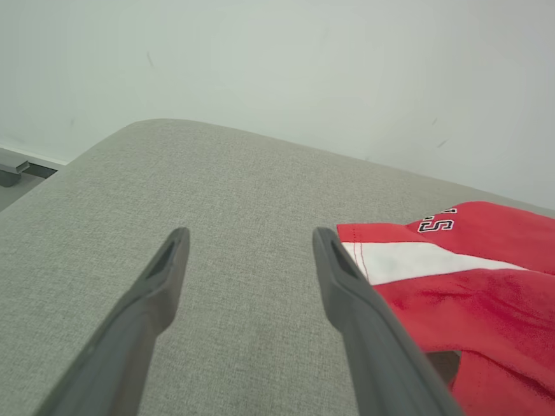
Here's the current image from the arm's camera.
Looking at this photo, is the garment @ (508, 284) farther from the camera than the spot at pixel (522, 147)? No
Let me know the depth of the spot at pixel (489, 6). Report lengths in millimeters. 470 millimeters
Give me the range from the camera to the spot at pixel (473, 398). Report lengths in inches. 7.0 inches
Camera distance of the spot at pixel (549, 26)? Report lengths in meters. 0.476 meters
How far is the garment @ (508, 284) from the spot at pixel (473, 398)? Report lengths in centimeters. 7.2 centimeters
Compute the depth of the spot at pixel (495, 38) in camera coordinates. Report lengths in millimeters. 491 millimeters
